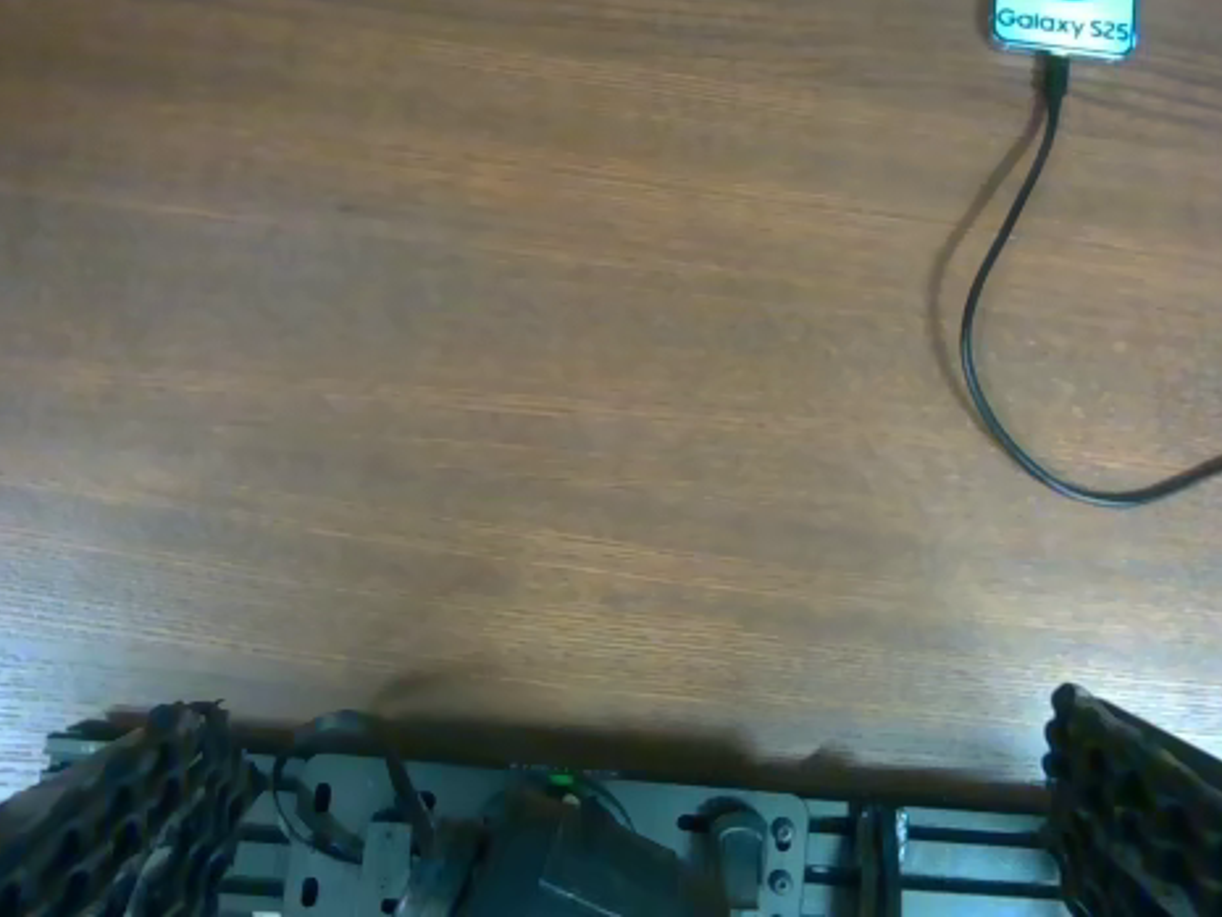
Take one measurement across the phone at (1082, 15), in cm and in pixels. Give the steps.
True span: about 6.9 cm
Opposite edges: (994, 15), (1136, 15)
Span in pixels = 1136 - 994 = 142 px
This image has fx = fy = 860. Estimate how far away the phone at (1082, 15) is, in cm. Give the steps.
Depth = focal length * true span / span in pixels = 860 * 6.9 / 142 = 41.8 cm
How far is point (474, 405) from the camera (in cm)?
37.1
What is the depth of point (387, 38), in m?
0.38
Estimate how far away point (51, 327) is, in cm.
36.0
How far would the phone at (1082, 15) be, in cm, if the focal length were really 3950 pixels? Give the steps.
Depth = focal length * true span / span in pixels = 3950 * 6.9 / 142 = 191.9 cm
